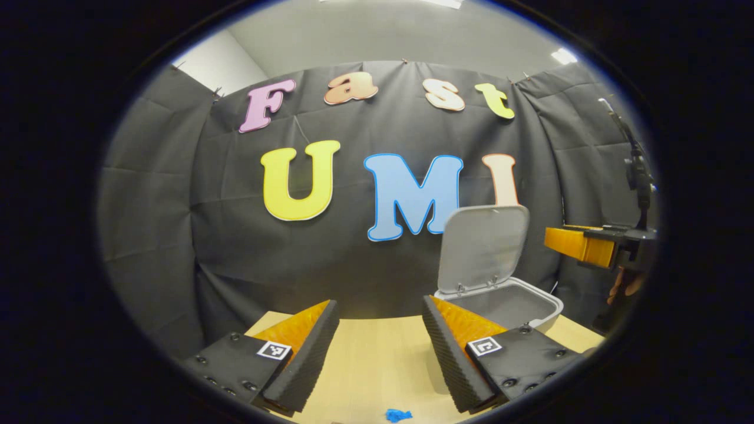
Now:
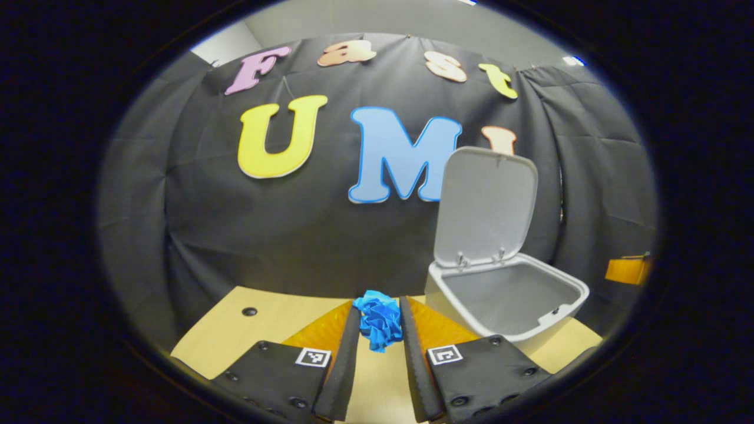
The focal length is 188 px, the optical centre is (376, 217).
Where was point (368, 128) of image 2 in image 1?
[380, 175]
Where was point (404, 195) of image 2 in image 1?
[415, 231]
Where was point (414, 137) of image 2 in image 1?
[420, 178]
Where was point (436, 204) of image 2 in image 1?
[441, 238]
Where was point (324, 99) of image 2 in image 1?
[337, 144]
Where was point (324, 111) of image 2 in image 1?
[339, 156]
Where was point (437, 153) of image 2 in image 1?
[442, 190]
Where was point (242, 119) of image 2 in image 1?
[263, 162]
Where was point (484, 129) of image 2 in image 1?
[484, 158]
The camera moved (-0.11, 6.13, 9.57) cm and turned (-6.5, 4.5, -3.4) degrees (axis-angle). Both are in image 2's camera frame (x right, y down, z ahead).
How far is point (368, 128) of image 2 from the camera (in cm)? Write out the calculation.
Match in image 1: (380, 175)
Lens distortion: too large to triangulate
Estimated depth ~ 52.3 cm
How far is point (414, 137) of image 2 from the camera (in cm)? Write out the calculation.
Match in image 1: (420, 178)
Lens distortion: too large to triangulate
Estimated depth ~ 54.4 cm
